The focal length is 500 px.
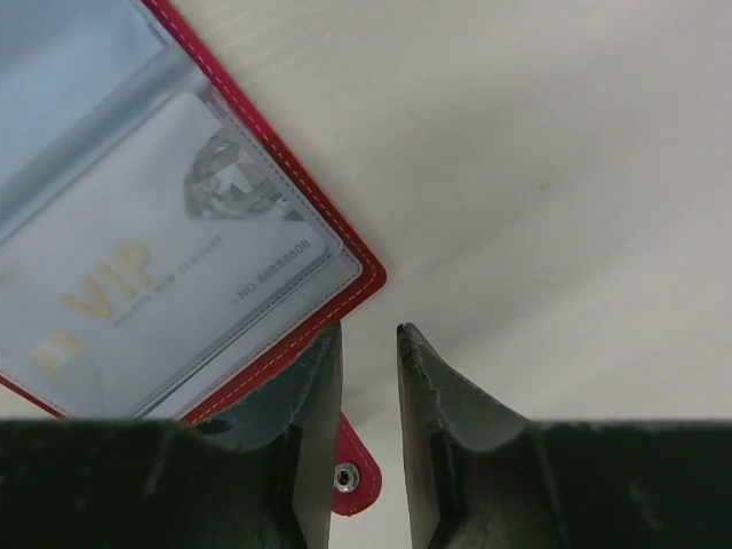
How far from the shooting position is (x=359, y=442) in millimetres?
162

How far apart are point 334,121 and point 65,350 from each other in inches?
3.85

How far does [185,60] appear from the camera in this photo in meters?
0.12

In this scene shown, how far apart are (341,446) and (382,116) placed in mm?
102

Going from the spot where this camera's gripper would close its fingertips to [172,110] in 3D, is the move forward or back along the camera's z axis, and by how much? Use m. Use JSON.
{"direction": "back", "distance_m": 0.029}

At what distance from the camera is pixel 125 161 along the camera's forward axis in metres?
0.12

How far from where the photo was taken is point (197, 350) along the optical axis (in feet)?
0.50

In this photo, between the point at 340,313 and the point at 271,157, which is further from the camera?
the point at 340,313

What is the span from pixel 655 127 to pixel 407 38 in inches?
3.61

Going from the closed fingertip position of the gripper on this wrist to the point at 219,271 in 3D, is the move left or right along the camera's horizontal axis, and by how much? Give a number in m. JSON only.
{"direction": "left", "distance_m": 0.043}

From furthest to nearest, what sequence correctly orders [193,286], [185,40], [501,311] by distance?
[501,311]
[193,286]
[185,40]

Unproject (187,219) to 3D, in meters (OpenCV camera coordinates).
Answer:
(-0.048, -0.015, 0.133)

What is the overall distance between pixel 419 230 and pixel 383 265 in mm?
16

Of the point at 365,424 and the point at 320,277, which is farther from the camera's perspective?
the point at 365,424

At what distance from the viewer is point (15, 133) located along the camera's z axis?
11.3 cm

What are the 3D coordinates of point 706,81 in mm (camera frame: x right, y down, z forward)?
(112, -64, 160)

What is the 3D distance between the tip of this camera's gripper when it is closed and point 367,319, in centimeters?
1.6

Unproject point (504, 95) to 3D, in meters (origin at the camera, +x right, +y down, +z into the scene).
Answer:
(0.041, -0.053, 0.146)

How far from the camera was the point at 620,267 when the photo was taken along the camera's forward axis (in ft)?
0.60

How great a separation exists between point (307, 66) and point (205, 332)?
8.2 centimetres

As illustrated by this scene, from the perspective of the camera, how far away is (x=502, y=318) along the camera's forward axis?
0.18 meters

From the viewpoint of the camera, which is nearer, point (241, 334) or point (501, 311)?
point (241, 334)

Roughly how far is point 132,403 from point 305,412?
0.09 meters

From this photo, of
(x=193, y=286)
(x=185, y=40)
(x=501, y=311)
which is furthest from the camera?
(x=501, y=311)

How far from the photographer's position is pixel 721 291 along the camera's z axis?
0.658 ft

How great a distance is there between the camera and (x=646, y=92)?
0.513 ft

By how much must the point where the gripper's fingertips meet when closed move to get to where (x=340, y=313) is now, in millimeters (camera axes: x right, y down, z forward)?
(-9, -5, 9)
